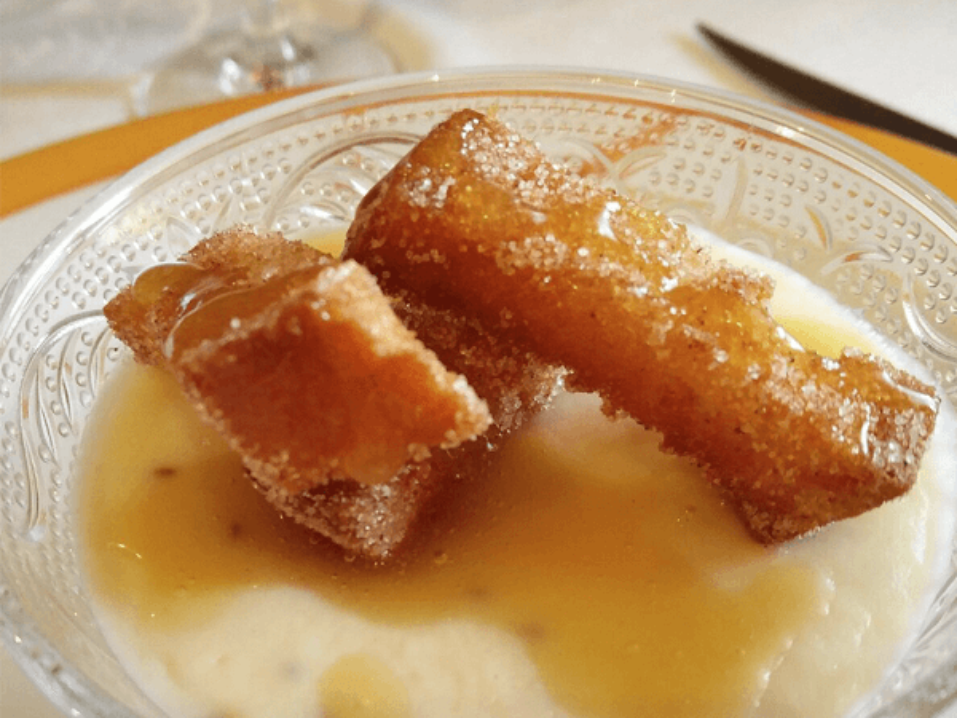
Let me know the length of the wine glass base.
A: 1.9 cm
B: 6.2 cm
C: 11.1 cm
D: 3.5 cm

B

